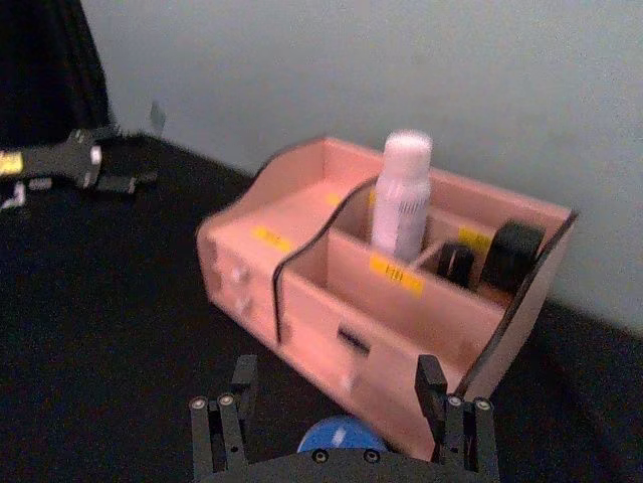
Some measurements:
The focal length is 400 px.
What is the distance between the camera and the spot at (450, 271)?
Approximately 11.8 inches
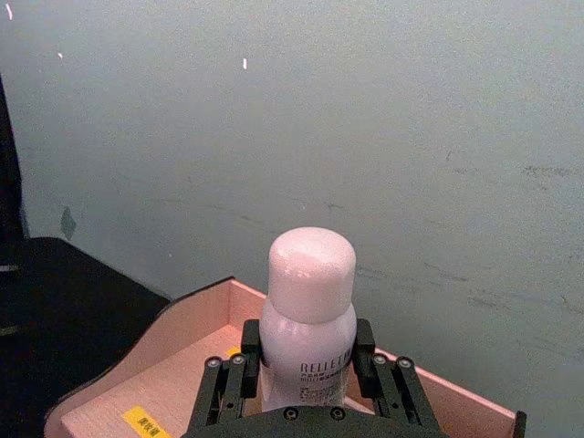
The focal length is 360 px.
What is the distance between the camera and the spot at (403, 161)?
Approximately 13.0 inches
